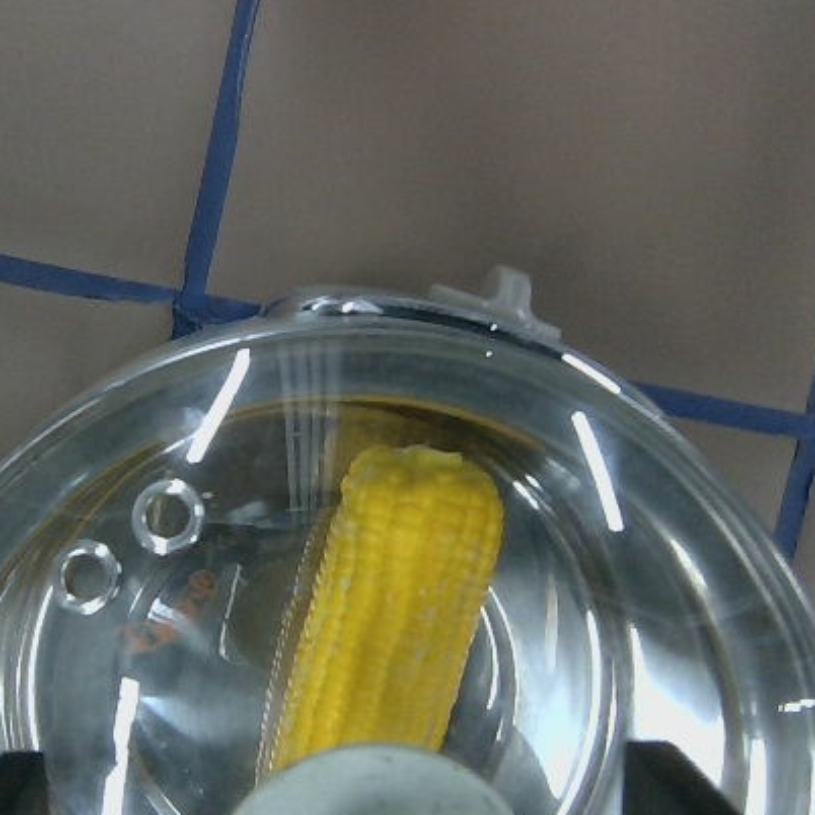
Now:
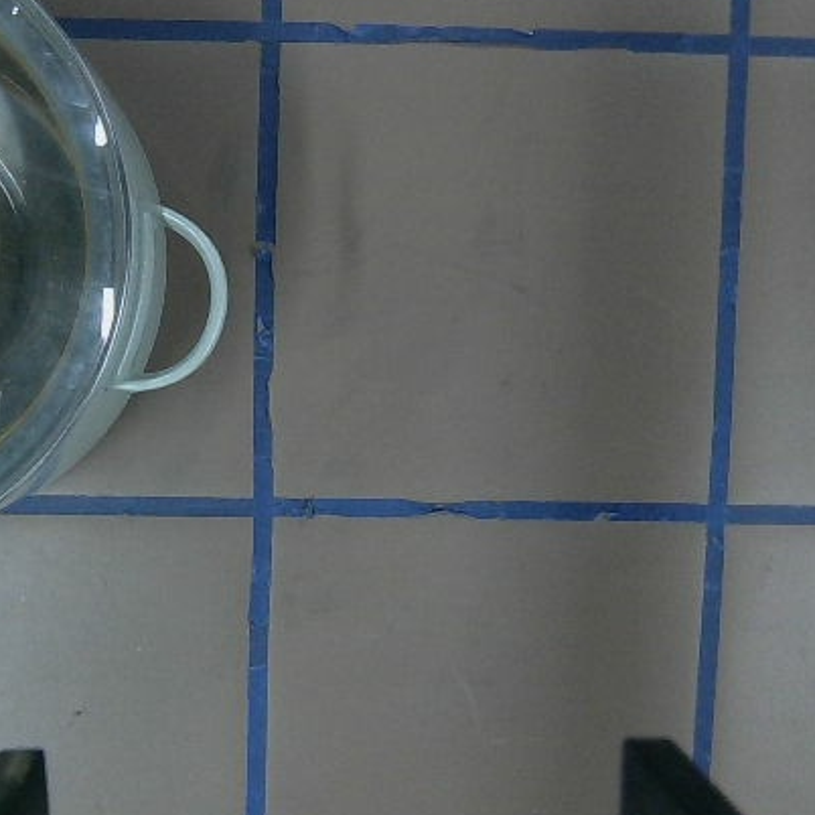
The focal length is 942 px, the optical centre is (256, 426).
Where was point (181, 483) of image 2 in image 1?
out of view
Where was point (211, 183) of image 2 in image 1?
hidden
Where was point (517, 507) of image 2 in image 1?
out of view
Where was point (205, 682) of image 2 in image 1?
out of view
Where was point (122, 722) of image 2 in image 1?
out of view
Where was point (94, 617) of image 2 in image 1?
out of view
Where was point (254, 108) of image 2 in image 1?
[774, 521]
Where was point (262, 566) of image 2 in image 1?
out of view
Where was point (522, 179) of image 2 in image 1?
out of view
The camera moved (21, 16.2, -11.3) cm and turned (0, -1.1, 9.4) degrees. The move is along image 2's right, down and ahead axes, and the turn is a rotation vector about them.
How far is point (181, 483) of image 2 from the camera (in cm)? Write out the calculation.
Match in image 1: out of view, so can't triangulate
Depth: about 47.8 cm
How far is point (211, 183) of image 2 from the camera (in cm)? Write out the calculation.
Match in image 1: hidden, so can't triangulate
Depth: about 47.1 cm
